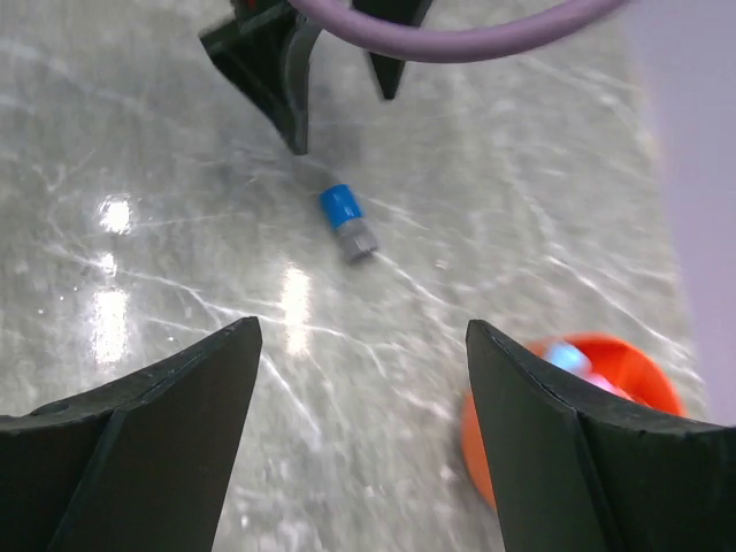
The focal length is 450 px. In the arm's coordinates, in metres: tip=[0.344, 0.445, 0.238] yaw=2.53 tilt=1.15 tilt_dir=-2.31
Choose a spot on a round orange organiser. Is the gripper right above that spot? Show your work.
Round orange organiser: pixel (616, 361)
Going straight down, the gripper lands at: (297, 366)
Offset right in the image ≈ 0.227 m
Offset up in the image ≈ 0.003 m
Image right, in the arm's axes = (cos(yaw), sin(yaw)) = (cos(2.53), sin(2.53)) = (-0.819, 0.574)
Image up, in the arm's axes = (-sin(yaw), cos(yaw)) = (-0.574, -0.819)
Move = offset right · image right + offset up · image up = 0.227 · (-0.819, 0.574) + 0.003 · (-0.574, -0.819) = (-0.188, 0.128) m
Target = tip + move = (0.344, 0.445) + (-0.188, 0.128) = (0.156, 0.573) m
Distance to move = √((-0.188)² + 0.128²) = 0.227 m
Lined up (within 0.02 m)? 0.227 ≥ 0.02, so no
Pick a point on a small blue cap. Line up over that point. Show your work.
Small blue cap: pixel (338, 201)
Going straight down, the gripper lands at: (297, 366)
Offset right in the image ≈ 0.024 m
Offset up in the image ≈ 0.131 m
Image right, in the arm's axes = (cos(yaw), sin(yaw)) = (cos(2.53), sin(2.53)) = (-0.819, 0.574)
Image up, in the arm's axes = (-sin(yaw), cos(yaw)) = (-0.574, -0.819)
Move = offset right · image right + offset up · image up = 0.024 · (-0.819, 0.574) + 0.131 · (-0.574, -0.819) = (-0.095, -0.094) m
Target = tip + move = (0.344, 0.445) + (-0.095, -0.094) = (0.249, 0.351) m
Distance to move = √((-0.095)² + (-0.094)²) = 0.134 m
Lined up already (within 0.02 m)? 0.134 ≥ 0.02, so no
